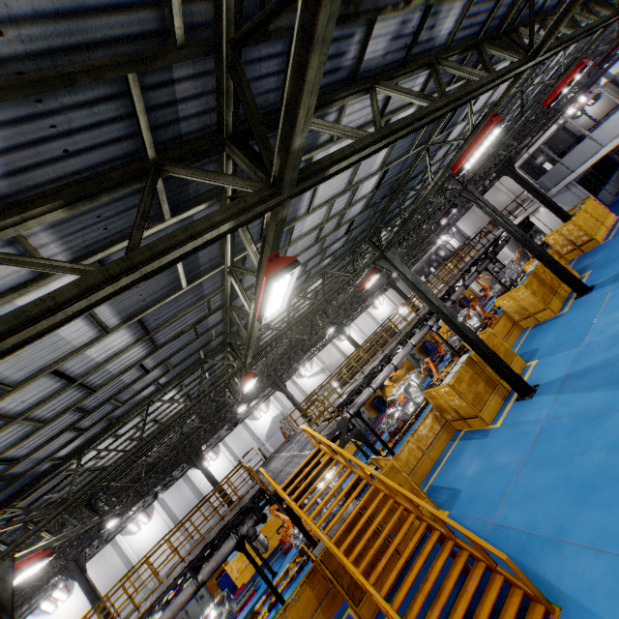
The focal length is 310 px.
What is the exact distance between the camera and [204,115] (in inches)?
134

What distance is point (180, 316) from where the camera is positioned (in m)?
6.55

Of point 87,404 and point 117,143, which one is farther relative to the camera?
point 87,404

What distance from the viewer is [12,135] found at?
236 centimetres

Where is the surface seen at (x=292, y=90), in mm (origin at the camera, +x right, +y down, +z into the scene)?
(-142, -1841, 2602)

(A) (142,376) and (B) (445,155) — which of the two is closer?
(A) (142,376)

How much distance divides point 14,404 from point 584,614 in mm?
10346

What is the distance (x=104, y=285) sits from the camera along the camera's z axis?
2.58 m

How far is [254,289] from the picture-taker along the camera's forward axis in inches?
225

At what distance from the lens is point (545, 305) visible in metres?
16.3

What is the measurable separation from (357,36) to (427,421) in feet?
46.5

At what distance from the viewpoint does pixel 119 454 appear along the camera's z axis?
12.0m

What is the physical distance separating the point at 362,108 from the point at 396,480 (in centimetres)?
1116

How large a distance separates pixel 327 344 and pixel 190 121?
4189cm

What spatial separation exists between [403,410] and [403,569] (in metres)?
9.85

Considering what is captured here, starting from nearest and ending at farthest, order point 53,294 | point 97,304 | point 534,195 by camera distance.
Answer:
1. point 53,294
2. point 97,304
3. point 534,195

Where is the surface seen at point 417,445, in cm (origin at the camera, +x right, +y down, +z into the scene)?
(473, 596, 1357)

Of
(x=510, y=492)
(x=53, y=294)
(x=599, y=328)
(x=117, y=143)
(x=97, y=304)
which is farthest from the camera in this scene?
(x=599, y=328)

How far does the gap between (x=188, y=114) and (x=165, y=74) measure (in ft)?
1.50

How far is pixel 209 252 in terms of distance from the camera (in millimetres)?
5605

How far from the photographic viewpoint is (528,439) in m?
10.2

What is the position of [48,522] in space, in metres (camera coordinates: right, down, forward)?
(-6.32, 5.17, 7.50)

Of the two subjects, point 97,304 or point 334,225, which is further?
point 334,225
